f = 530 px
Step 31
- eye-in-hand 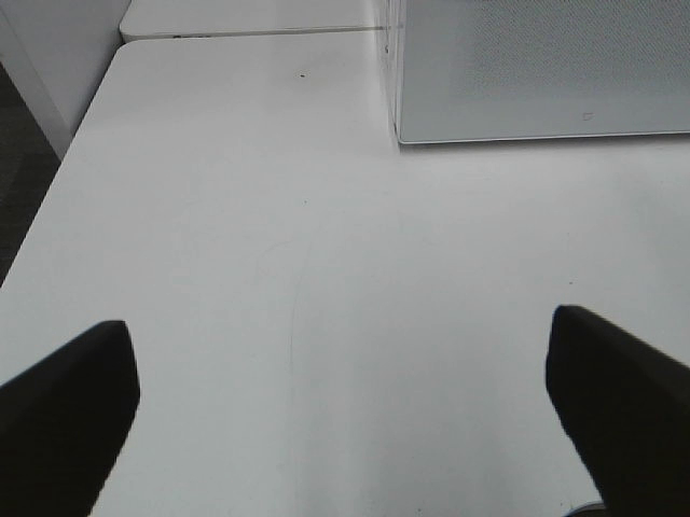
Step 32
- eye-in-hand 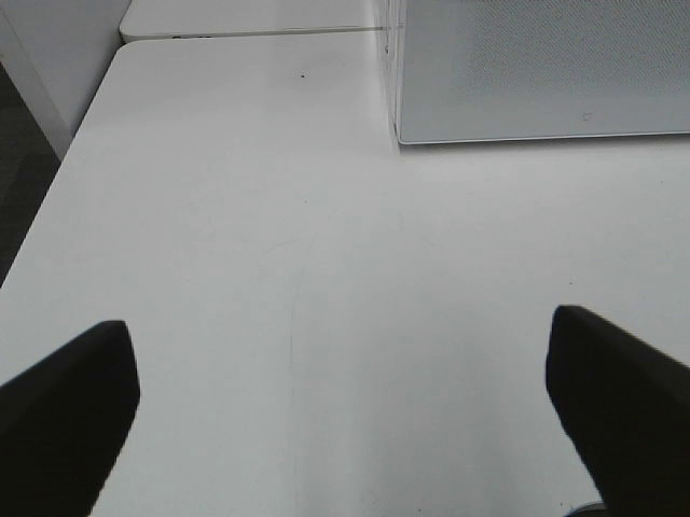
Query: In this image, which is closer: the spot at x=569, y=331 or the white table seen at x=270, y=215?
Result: the spot at x=569, y=331
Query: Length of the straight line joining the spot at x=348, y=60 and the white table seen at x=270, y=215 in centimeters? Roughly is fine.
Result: 27 cm
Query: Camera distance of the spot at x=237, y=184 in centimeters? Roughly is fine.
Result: 53 cm
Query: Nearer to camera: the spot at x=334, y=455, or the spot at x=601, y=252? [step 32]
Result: the spot at x=334, y=455
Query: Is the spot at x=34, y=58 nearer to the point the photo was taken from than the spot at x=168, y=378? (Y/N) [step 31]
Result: N
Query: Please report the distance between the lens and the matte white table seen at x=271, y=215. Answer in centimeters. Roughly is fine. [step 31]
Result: 50 cm
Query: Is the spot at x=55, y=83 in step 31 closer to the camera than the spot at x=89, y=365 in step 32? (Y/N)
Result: N
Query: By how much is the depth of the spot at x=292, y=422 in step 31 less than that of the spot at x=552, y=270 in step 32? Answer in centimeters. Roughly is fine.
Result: 7 cm
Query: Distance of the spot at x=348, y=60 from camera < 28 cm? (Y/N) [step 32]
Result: N
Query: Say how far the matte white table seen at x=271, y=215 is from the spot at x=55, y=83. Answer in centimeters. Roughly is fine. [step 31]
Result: 28 cm
